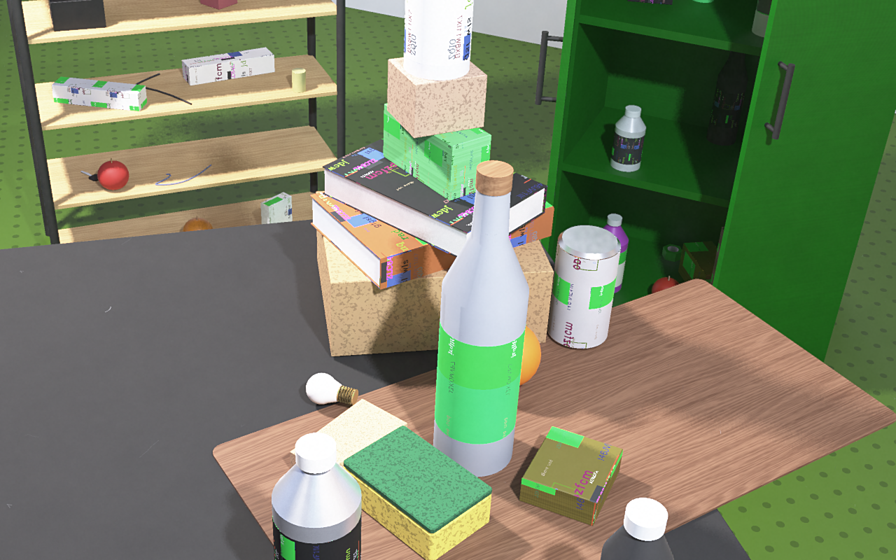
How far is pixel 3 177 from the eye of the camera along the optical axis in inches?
108.19

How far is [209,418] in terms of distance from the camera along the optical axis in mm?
1112

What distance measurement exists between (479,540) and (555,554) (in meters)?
0.066

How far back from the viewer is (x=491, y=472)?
41.72 inches

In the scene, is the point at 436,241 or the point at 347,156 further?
the point at 347,156

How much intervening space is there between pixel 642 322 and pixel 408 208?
31.4cm

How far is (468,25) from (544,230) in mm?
250

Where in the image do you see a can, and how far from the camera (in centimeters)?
(583, 286), 118.4 centimeters

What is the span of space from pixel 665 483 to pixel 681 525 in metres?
0.052

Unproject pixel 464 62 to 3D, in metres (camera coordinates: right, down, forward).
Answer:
(0.016, -0.214, 1.124)

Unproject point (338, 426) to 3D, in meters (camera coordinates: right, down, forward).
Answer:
(-0.103, 0.138, 1.072)

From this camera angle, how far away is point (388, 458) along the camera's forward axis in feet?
3.323

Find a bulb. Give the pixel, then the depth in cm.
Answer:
[330, 390], 111.8 cm

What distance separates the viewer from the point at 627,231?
2621 millimetres

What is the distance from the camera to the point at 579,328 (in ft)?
3.980

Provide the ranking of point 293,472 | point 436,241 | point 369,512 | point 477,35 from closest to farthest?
point 293,472
point 369,512
point 436,241
point 477,35

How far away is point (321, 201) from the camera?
121.6 cm

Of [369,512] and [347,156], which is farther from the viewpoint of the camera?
[347,156]

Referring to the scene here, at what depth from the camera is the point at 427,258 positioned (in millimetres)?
1161
